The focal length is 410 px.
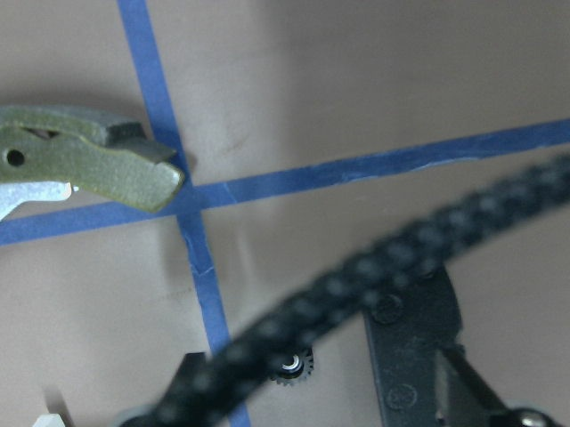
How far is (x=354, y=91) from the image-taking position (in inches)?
6.29

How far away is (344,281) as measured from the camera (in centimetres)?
18.0

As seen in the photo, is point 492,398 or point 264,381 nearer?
point 492,398

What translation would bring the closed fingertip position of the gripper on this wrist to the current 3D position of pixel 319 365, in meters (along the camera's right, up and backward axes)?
(0.003, -0.013, -0.033)

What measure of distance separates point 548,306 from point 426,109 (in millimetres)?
109

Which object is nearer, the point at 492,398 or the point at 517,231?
the point at 492,398

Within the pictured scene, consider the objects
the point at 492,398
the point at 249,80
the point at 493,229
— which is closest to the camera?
the point at 492,398

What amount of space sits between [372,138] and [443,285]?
0.07m

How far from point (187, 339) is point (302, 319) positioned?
0.175 ft

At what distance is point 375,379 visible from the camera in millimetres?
185

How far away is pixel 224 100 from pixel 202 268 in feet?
0.23

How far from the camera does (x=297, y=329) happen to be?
0.594 feet

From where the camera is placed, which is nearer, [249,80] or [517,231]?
[249,80]

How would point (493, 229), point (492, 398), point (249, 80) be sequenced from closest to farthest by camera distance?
point (492, 398) < point (249, 80) < point (493, 229)

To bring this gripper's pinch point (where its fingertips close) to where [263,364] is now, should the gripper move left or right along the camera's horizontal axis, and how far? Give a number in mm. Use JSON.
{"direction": "left", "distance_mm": 23}

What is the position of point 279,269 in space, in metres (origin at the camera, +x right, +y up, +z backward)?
(-0.004, -0.024, -0.180)

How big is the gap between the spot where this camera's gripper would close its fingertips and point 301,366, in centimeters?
3.2

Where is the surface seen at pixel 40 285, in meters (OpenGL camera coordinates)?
(-0.106, -0.030, -0.178)

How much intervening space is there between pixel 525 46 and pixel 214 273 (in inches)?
6.05

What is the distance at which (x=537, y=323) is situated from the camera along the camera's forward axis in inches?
7.55

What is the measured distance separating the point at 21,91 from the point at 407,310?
175 mm

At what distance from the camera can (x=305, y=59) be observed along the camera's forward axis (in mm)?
156

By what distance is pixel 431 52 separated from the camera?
15.6cm

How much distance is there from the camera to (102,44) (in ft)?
0.49

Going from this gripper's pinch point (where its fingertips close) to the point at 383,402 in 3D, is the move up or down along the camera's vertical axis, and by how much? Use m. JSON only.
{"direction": "down", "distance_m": 0.027}

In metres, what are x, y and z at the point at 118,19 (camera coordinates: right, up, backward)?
(-0.061, 0.071, -0.149)

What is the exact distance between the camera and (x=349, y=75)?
158mm
